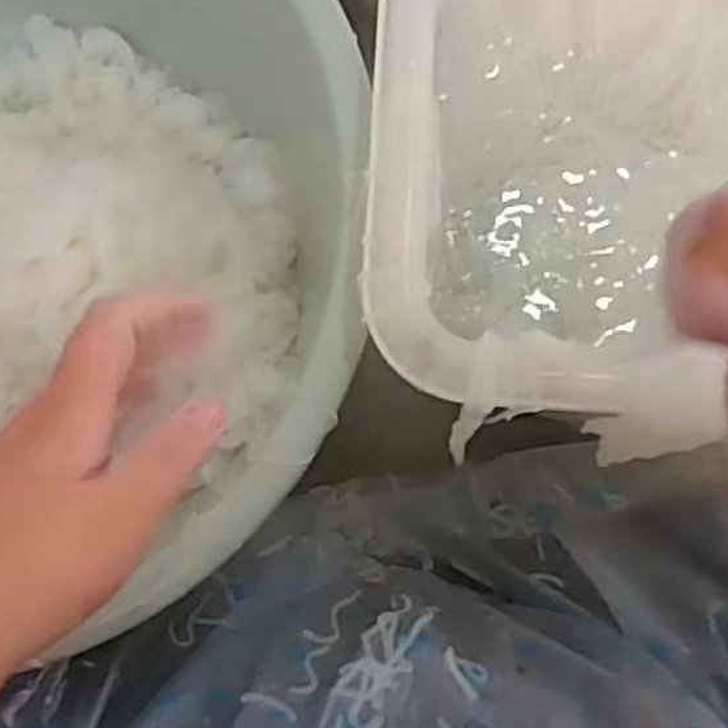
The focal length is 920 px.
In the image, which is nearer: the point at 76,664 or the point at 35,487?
the point at 35,487

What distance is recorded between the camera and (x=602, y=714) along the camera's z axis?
1.341ft

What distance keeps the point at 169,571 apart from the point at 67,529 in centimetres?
16.9

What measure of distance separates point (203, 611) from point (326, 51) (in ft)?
1.081

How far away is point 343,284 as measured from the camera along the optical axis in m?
0.449

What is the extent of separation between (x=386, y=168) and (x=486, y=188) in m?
0.118

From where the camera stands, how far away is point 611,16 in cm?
53.5

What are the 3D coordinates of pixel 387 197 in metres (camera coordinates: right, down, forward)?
(0.009, -0.075, 0.426)

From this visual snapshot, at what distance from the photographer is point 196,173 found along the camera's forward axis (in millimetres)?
555

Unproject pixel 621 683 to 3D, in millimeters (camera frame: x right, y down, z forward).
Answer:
(116, 147, 430)

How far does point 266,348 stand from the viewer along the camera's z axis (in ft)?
1.749

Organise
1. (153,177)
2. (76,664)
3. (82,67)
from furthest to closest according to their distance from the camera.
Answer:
(82,67) → (153,177) → (76,664)

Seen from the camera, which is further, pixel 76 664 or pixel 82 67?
pixel 82 67

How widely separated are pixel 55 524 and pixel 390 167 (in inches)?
9.18

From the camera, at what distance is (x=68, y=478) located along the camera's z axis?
11.10 inches

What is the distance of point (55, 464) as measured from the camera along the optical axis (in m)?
0.283

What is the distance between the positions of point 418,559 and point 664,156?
285 mm

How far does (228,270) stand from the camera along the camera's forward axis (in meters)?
0.529

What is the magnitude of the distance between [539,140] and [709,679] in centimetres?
29.5

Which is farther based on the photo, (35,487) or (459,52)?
(459,52)

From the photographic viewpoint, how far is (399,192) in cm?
42.6

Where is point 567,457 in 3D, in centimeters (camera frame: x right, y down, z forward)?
(12.9, 6.2, 61.3)

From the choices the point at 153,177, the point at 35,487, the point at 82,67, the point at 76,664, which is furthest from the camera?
the point at 82,67
